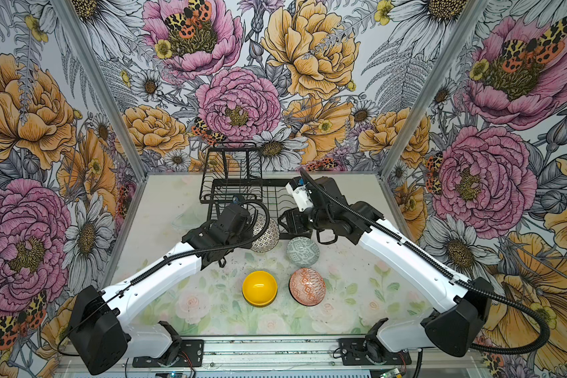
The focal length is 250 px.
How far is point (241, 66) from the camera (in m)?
0.898
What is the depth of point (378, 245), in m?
0.494
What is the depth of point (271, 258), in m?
0.955
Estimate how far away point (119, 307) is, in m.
0.419
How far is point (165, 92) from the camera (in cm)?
96.9
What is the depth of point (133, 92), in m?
0.961
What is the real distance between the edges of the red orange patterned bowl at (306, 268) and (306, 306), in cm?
11.9
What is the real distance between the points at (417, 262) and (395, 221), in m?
0.694
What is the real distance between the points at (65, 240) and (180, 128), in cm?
58.8
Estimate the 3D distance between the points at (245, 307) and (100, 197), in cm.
65.8
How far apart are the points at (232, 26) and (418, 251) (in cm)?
81.2
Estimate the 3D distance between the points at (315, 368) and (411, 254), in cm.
48.6
